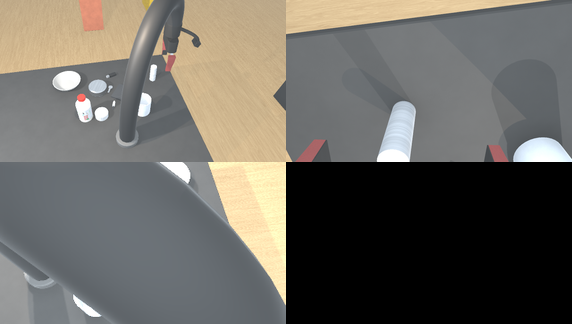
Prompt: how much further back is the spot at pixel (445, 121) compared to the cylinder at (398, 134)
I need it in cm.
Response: 7.2 centimetres.

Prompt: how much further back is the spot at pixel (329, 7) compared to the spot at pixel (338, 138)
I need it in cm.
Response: 55.6 centimetres.

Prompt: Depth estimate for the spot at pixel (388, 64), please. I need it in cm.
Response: Approximately 25.8 centimetres.

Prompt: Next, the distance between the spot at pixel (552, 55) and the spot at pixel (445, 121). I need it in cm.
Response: Roughly 15.2 centimetres.

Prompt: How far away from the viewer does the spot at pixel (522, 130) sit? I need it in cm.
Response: About 29.6 centimetres from the camera.

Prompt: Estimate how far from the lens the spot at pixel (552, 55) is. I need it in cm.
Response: Looks like 25.0 centimetres.

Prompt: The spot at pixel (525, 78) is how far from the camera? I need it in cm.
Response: 26.3 centimetres.

